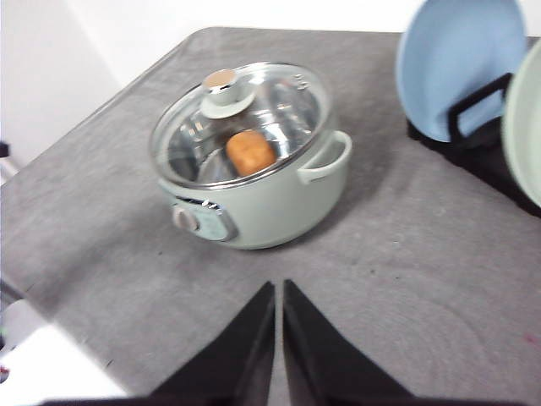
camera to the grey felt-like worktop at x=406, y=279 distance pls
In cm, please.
42cm
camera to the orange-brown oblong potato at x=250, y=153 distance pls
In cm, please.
49cm
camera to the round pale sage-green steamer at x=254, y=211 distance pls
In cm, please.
43cm
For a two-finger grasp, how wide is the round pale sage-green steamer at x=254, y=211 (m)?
0.21m
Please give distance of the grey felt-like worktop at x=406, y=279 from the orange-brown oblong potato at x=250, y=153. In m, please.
0.24m
